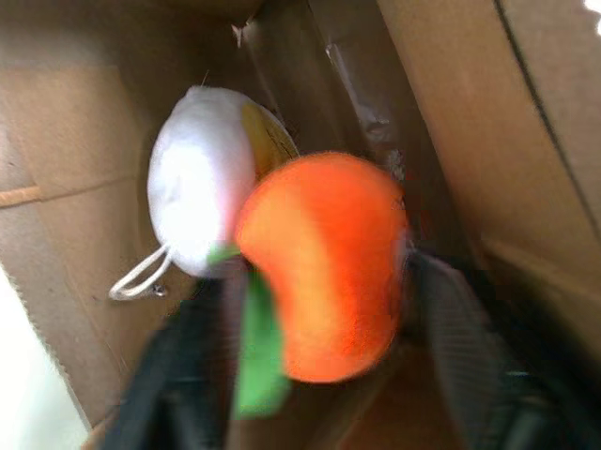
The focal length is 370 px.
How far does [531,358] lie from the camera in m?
0.06

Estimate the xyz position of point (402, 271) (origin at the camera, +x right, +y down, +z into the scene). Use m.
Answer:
(0.029, 0.013, 0.100)

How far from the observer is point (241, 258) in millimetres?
101

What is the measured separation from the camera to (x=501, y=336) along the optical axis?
0.06 metres

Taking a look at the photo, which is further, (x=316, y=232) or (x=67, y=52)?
(x=67, y=52)

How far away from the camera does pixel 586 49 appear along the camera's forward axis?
52 mm

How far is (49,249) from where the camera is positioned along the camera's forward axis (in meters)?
0.12

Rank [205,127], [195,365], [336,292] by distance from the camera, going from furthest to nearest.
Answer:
[205,127] > [336,292] > [195,365]

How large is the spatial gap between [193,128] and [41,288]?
0.07 m

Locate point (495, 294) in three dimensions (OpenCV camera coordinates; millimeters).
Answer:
(38, 13, 70)

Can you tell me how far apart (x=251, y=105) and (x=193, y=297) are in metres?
0.10

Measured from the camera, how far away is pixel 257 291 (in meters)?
0.10

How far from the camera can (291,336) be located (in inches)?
3.78

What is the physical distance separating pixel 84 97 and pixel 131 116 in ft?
0.06

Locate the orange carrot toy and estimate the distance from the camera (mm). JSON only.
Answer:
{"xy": [324, 272], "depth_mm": 89}

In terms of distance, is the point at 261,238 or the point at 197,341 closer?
the point at 197,341

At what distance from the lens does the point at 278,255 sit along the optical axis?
9.5 cm

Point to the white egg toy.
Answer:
[198,201]
